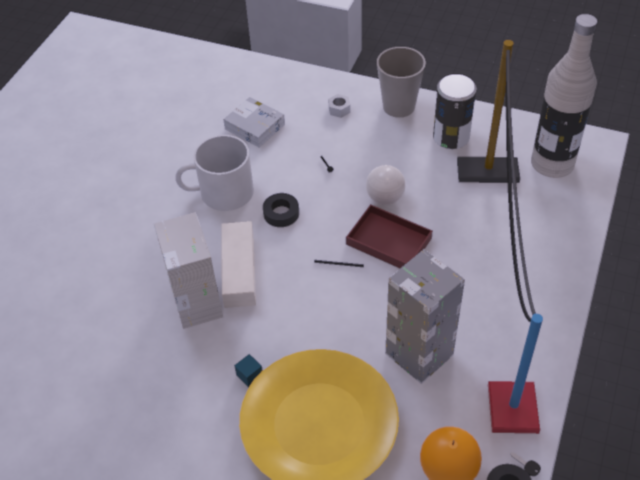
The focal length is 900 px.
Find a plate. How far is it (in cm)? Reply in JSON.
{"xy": [319, 417], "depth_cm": 126.3}
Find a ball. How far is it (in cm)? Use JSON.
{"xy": [385, 185], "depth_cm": 146.8}
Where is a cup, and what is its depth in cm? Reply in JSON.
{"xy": [400, 89], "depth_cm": 158.9}
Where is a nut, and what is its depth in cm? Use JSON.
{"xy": [339, 105], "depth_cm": 168.0}
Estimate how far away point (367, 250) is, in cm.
144.4
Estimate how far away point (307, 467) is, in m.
1.213
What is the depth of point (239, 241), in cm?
143.0
